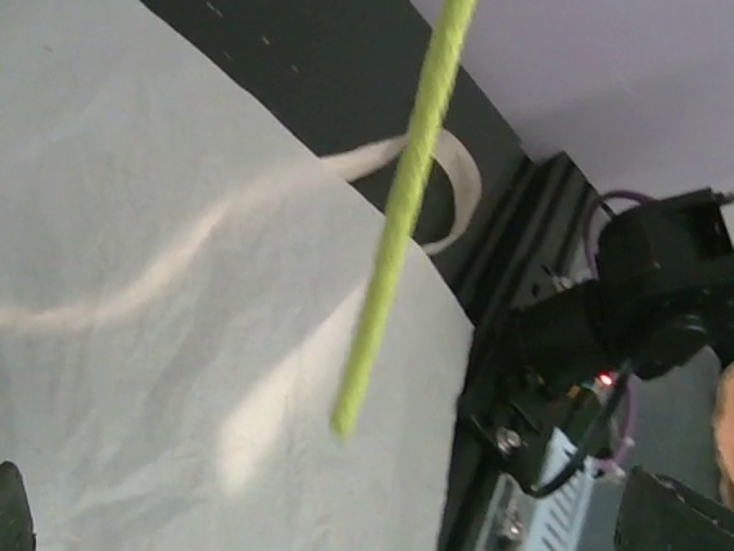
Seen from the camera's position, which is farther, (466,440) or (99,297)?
(466,440)

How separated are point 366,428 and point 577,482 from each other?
19.5cm

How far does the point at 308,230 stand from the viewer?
1.138 ft

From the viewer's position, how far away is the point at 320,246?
347 mm

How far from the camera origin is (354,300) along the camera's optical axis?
34.8cm

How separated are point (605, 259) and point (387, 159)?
0.159 meters

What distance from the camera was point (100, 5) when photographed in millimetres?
323

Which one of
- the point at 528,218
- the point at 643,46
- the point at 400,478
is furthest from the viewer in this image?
the point at 643,46

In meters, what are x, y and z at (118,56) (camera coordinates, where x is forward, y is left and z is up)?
(0.316, 0.125, 0.110)

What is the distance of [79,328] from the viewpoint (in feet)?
0.804

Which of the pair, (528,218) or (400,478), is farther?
(528,218)

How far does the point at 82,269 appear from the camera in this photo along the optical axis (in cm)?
25.6

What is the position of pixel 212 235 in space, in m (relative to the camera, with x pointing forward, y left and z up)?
(0.306, 0.075, 0.019)

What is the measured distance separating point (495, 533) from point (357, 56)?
0.351 m

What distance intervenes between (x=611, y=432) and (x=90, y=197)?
1.310 ft

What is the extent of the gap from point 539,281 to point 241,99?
0.926 ft

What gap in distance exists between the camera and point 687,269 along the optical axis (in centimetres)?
35.0

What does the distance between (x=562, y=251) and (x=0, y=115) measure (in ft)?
1.502

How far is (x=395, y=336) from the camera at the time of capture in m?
0.362

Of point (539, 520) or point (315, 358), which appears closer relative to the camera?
point (315, 358)

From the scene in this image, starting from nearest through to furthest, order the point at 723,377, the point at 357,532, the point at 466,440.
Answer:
1. the point at 357,532
2. the point at 466,440
3. the point at 723,377

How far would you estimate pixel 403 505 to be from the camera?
12.61 inches

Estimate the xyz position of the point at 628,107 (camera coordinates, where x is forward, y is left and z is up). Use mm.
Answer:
(652, -257, 165)
